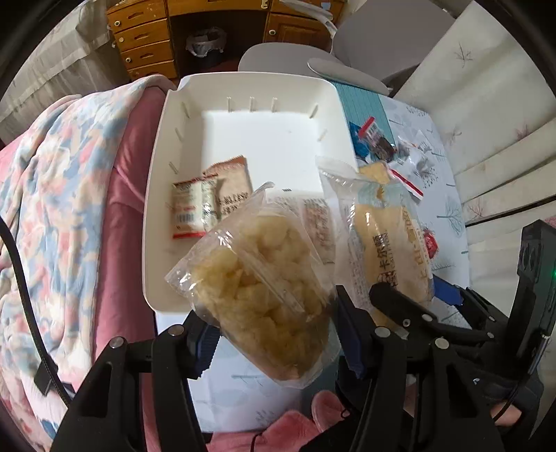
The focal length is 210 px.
Camera-wise, the puffed snack bag @ (257, 278) or the white bin @ (158, 194), which is closer?
A) the white bin
B) the puffed snack bag

B

How far is the point at (138, 324) from me, looking through this camera?
A) 0.426 metres
B) 0.279 metres
C) 0.182 metres

A

Which of these is closer to the viewer: the point at (194, 346) or the point at (323, 244)?
A) the point at (194, 346)
B) the point at (323, 244)

A

Let me know how far beyond the point at (322, 356) the point at (168, 143) sits along the viewing direction.
A) 0.649 metres
B) 0.303 metres
C) 0.142 metres

C

what is distance of the point at (212, 58) to the camera
A) 0.992 metres
B) 0.146 metres
C) 0.276 metres
D) 0.524 metres

A

Work out how far the point at (240, 134) is from the camera's viewpoint.
A) 0.659 metres
B) 0.315 metres
C) 0.072 metres
D) 0.151 metres

B

